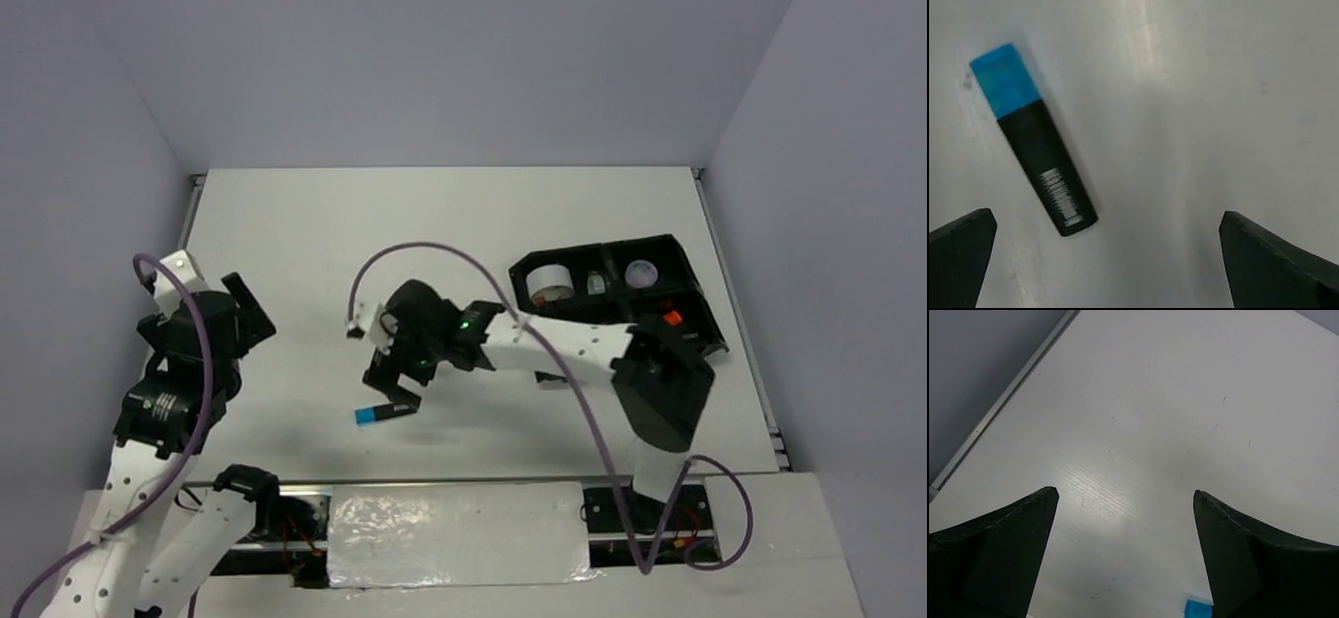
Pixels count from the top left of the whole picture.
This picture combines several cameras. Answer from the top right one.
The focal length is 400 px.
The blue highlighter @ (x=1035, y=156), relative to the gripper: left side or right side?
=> left
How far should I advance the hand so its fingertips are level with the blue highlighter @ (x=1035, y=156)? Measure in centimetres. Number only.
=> 5.8
